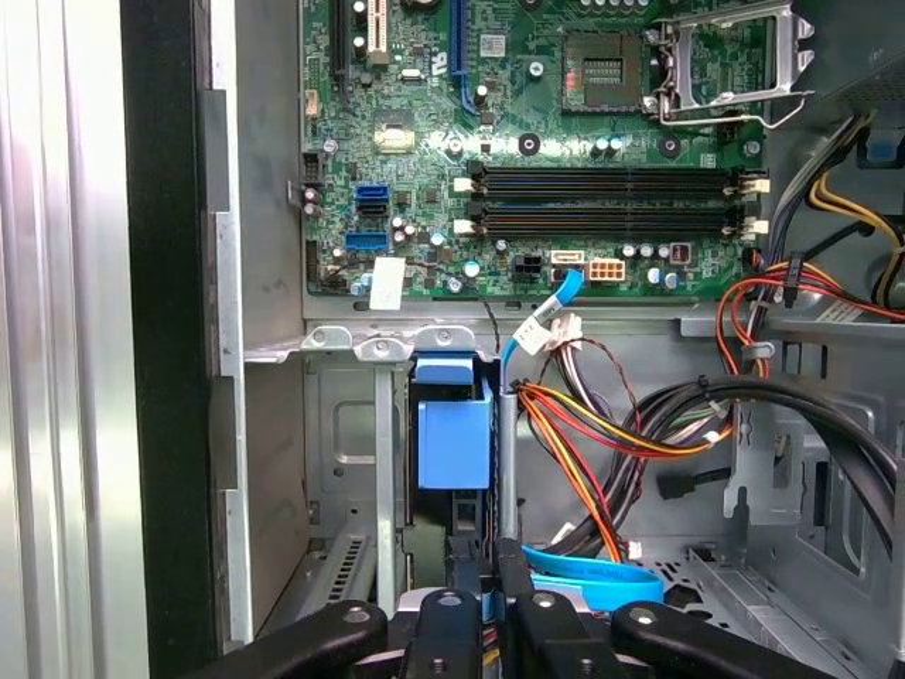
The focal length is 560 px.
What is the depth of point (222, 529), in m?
0.154
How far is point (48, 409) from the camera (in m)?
0.321
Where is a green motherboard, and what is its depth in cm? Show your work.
Pixel: (485, 147)
Edge pixels: (303, 149), (760, 149)
Size in the image = 760 - 303 = 457 px
Physical size ~ 24.0 cm
Depth = focal length * physical size / size in the image = 560 * 24.0 / 457 = 29.4 cm
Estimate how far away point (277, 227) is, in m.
0.261
